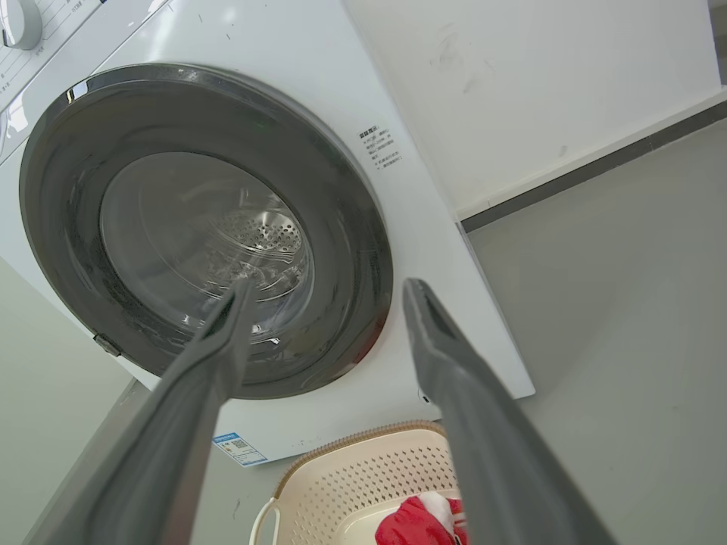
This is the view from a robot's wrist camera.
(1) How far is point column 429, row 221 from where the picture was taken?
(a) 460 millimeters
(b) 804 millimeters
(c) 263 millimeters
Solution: (a)
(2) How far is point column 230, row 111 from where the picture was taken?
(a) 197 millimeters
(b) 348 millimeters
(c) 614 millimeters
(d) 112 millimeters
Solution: (b)
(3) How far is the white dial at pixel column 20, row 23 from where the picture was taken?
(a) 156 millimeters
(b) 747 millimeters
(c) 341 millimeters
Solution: (c)
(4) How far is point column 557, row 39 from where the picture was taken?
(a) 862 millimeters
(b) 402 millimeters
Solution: (a)
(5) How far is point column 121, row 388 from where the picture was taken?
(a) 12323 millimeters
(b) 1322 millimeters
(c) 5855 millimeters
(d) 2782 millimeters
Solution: (b)
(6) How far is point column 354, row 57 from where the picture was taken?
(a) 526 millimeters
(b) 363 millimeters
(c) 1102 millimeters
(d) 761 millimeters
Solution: (b)
